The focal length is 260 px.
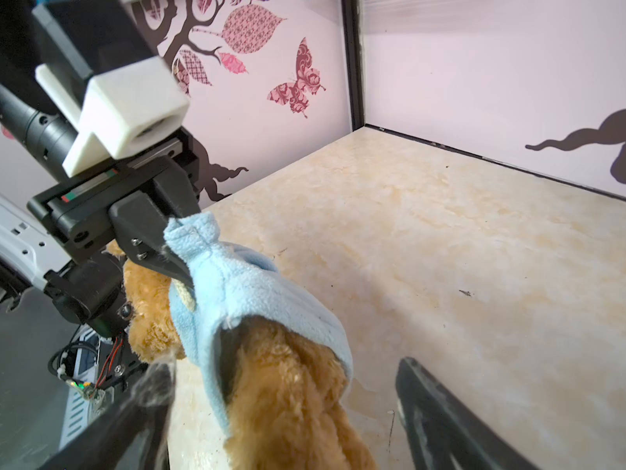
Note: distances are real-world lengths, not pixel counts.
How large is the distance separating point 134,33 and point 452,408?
0.15 metres

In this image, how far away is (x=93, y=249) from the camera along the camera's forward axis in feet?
0.49

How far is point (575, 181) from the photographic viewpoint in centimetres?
51.6

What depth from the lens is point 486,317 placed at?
1.170 feet

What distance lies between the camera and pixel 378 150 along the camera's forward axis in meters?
0.71

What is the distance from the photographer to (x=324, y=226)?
53.4 centimetres

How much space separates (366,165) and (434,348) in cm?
44.1

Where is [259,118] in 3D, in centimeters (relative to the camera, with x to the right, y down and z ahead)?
(-15.2, -30.6, 71.4)

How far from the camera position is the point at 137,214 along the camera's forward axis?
5.57 inches

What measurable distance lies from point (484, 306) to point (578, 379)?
0.09 metres

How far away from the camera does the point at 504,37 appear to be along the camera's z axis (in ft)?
1.66

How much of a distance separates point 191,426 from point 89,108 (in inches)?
13.82

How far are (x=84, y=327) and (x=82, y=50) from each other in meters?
0.54

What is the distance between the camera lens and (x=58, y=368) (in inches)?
14.52

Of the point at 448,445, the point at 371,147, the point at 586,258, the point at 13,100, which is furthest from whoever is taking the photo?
the point at 371,147

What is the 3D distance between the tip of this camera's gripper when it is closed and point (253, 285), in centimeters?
3.7

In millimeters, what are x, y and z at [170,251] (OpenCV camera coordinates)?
(-83, 9, 144)

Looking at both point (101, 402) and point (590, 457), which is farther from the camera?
point (101, 402)

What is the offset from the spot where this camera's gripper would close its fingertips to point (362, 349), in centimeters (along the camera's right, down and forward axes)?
(7.3, 8.9, 25.3)

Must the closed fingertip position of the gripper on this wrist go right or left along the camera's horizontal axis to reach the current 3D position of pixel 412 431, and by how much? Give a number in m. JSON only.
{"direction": "right", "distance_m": 0.046}

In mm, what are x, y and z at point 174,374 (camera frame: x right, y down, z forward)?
(-191, 178, 348)

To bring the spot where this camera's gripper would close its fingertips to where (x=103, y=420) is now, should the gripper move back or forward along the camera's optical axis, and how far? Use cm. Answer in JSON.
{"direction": "back", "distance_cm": 3.2}

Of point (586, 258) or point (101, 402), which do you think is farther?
point (586, 258)

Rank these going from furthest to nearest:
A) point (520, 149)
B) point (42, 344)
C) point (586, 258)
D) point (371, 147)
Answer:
point (371, 147), point (520, 149), point (42, 344), point (586, 258)

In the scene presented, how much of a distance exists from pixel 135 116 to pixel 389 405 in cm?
33.4

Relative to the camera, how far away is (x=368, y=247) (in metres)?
0.47

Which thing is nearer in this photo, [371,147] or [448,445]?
[448,445]
